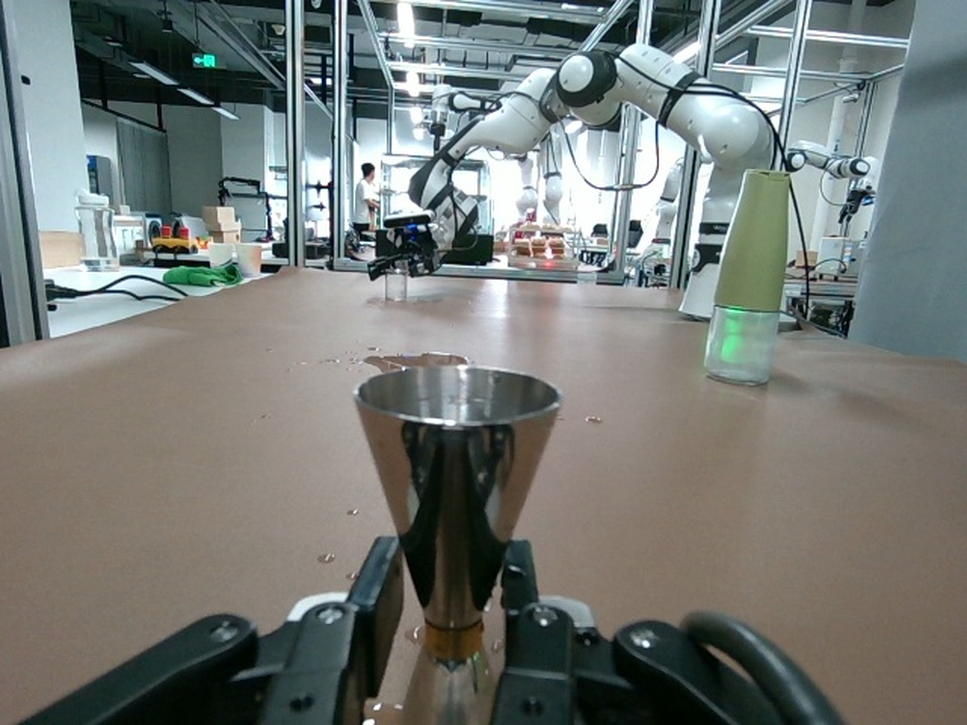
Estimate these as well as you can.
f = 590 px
up/down move to align with the steel jigger at pixel 457,484 (tool frame)	up 44 millimeters
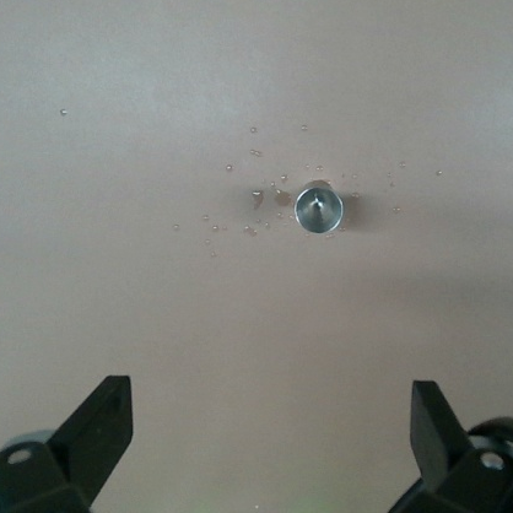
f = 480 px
up/down move to align with the steel jigger (tool frame)	up 49 millimeters
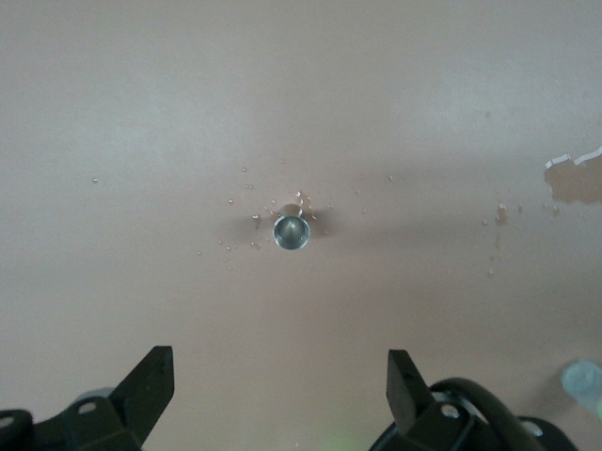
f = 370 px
up/down move to align with the jigger (tool frame)	up 30 millimeters
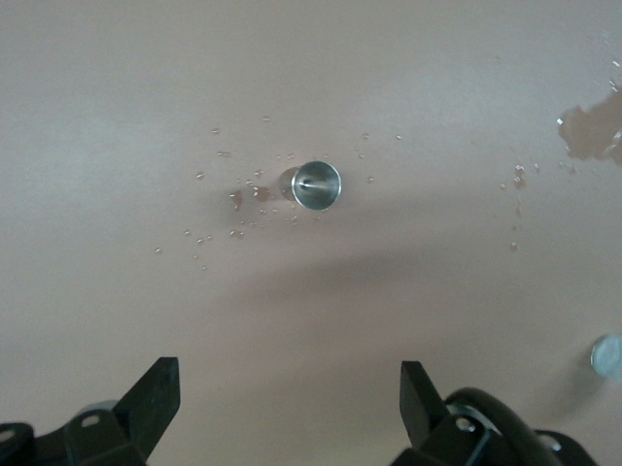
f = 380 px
up/down move to align with the steel jigger at pixel 316,184 (tool frame)	up 95 millimeters
